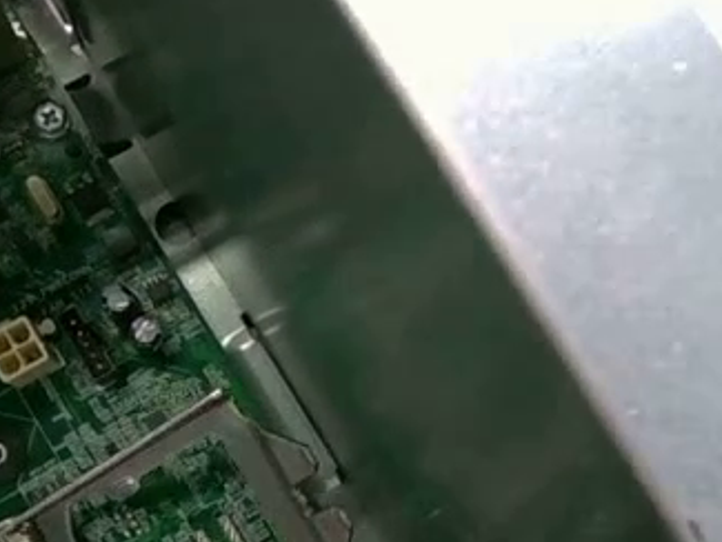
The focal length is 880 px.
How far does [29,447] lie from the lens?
175mm

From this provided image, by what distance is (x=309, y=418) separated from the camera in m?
0.189

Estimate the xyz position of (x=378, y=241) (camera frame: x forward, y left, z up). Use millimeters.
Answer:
(70, -1, 2)

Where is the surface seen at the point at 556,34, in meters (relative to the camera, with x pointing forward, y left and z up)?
(0.052, -0.011, 0.014)

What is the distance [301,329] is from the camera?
0.136m

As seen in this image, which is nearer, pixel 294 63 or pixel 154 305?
pixel 294 63

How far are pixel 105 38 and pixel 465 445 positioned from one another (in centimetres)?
11.1

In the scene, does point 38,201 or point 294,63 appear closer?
point 294,63

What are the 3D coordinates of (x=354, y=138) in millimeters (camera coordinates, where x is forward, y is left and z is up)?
(62, 0, 9)

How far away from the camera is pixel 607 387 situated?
0.048 m

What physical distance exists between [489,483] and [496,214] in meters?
0.038

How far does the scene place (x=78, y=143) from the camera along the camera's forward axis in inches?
7.49

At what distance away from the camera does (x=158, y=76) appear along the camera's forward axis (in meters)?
0.127

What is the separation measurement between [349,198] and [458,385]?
0.058 ft

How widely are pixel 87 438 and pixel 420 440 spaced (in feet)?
0.334

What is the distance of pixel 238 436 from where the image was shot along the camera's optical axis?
182mm

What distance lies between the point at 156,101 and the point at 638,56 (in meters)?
0.104

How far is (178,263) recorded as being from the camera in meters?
0.192

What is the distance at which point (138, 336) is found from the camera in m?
0.173

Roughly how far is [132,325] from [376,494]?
6.2cm

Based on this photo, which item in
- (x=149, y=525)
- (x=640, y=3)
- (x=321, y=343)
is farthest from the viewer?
(x=149, y=525)

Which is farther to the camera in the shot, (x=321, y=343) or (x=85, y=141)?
(x=85, y=141)

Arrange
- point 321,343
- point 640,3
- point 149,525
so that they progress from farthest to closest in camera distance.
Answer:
point 149,525
point 321,343
point 640,3
